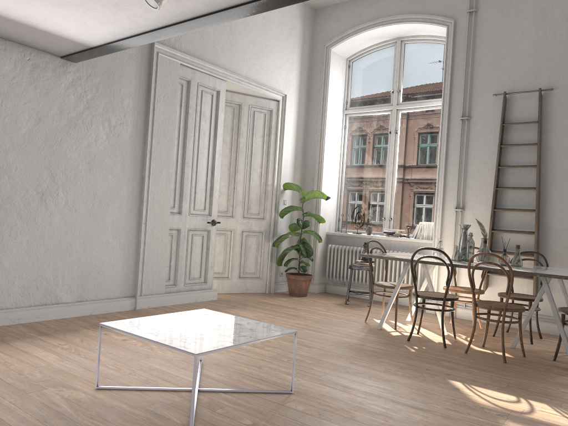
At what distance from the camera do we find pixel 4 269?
4.29 metres

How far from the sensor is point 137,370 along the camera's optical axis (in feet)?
10.9

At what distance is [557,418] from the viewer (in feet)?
9.71

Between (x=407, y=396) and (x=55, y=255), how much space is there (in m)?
3.40

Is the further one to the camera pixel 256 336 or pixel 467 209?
pixel 467 209

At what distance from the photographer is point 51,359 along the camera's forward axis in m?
3.43

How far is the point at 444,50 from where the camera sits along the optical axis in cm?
697

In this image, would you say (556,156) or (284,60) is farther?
(284,60)

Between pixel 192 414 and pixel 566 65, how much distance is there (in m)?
5.52

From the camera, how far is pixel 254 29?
6687 millimetres

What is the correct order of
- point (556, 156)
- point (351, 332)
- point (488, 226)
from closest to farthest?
point (351, 332)
point (556, 156)
point (488, 226)

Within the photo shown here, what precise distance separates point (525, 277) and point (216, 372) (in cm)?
395

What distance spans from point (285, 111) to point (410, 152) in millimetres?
1936

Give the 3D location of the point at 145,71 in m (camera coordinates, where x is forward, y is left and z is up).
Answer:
(5.34, 1.51, 1.58)

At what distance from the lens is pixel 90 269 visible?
494 cm

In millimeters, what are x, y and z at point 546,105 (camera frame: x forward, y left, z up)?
(5677, -3025, 1294)

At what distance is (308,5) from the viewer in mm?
7619

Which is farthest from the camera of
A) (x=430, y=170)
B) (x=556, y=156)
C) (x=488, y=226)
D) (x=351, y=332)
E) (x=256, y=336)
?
(x=430, y=170)

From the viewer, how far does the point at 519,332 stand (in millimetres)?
4423

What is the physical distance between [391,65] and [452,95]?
1425 millimetres

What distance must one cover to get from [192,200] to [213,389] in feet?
10.9

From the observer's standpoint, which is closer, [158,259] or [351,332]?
[351,332]

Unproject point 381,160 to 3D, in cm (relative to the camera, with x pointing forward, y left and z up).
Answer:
(748, -149, 87)
